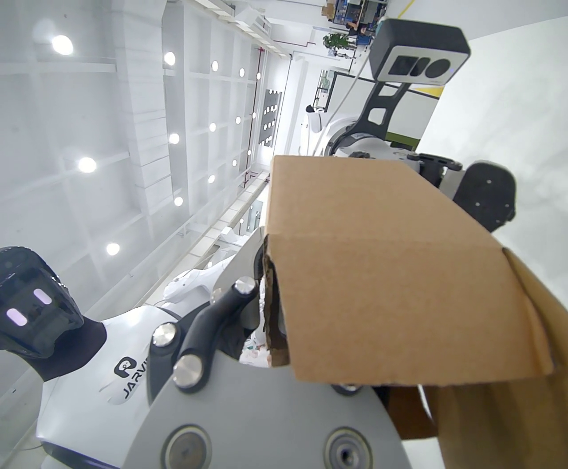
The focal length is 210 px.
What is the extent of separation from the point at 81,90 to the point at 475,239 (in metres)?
4.699

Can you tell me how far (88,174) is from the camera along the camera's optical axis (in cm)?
340.2

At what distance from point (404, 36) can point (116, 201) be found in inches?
200.10

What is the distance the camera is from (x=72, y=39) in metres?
2.569

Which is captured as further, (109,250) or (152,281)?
(152,281)

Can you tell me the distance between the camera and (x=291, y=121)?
231.24 inches

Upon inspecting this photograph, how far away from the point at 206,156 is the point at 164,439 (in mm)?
6024

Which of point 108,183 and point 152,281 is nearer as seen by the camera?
point 108,183

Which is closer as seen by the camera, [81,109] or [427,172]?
[427,172]

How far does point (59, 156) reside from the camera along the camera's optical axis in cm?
295.6

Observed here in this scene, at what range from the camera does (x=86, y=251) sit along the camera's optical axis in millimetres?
3662

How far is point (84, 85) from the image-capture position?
2948 mm

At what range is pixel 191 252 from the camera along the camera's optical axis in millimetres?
5760

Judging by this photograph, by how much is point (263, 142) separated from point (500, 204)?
22.998 feet

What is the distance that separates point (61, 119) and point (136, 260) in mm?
2946

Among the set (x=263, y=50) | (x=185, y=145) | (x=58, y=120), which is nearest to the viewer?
(x=58, y=120)

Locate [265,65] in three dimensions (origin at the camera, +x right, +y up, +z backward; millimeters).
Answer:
(-460, 4570, -5933)

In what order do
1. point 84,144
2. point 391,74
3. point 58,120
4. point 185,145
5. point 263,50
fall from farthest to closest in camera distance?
point 263,50 > point 185,145 > point 84,144 > point 58,120 > point 391,74

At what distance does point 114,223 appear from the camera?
4052mm

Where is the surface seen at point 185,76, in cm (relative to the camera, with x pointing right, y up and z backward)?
(-195.7, 303.1, -416.7)

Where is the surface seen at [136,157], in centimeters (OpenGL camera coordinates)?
(-283.1, 129.7, -399.6)

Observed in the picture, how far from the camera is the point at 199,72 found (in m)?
4.485

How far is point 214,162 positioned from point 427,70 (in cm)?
635.5
